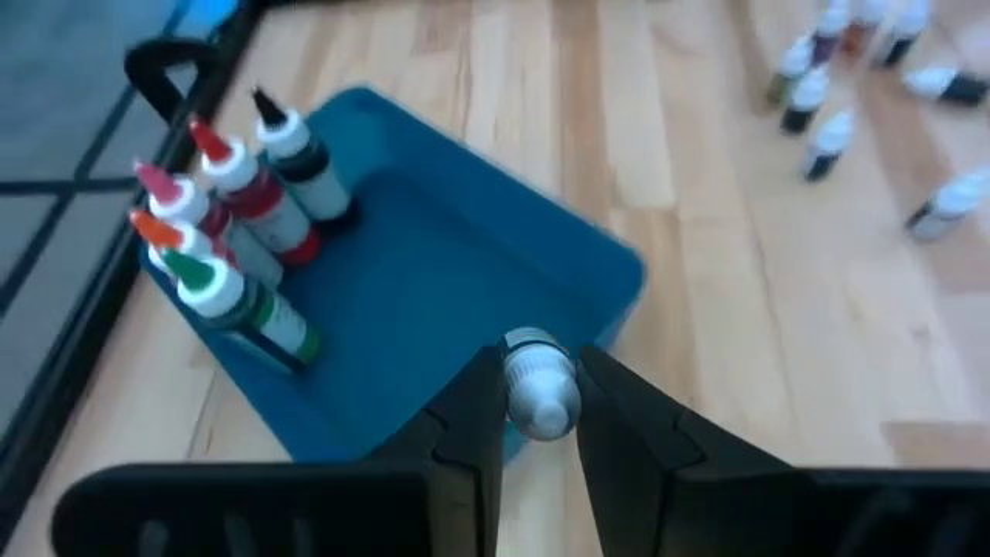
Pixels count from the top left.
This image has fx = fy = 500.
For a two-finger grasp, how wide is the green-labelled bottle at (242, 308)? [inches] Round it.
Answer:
That'd be about 1 in.
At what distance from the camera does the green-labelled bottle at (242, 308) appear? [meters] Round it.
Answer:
Around 0.26 m.
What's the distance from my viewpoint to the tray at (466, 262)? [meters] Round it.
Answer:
About 0.34 m from the camera.
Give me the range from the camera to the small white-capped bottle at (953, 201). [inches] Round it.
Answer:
11 in, roughly.
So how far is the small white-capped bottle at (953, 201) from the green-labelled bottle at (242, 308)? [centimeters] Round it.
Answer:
I get 39 cm.
